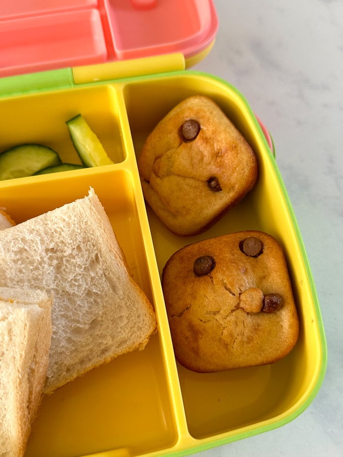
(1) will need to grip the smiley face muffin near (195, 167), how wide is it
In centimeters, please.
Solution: About 5.5 cm, judging by the image.
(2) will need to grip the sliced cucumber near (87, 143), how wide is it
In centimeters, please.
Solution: About 1.2 cm, judging by the image.
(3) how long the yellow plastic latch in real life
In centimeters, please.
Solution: It's 5.2 cm long.
